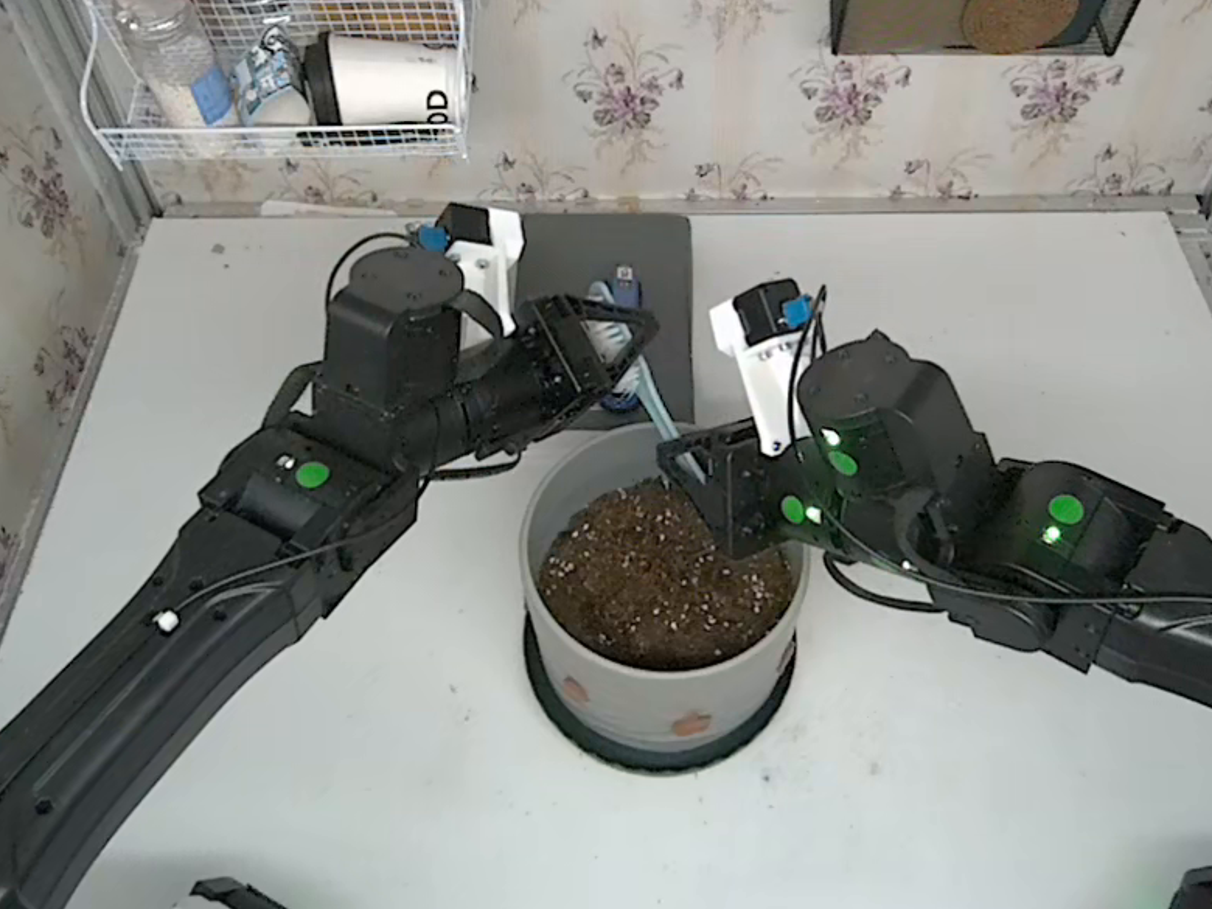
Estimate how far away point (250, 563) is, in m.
0.499
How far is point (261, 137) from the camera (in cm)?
98.5
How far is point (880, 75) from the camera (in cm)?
116.3
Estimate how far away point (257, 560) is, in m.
0.500
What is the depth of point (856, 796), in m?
0.843
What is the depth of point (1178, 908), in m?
0.688
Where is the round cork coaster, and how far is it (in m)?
(1009, 10), 0.987 m
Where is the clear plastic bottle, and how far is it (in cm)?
(167, 55), 92.5 cm
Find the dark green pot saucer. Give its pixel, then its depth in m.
(651, 757), 0.834 m
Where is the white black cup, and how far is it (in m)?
(351, 80), 0.950 m
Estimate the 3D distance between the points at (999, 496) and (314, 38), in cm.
67.8
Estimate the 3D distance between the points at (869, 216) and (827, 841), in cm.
64.5
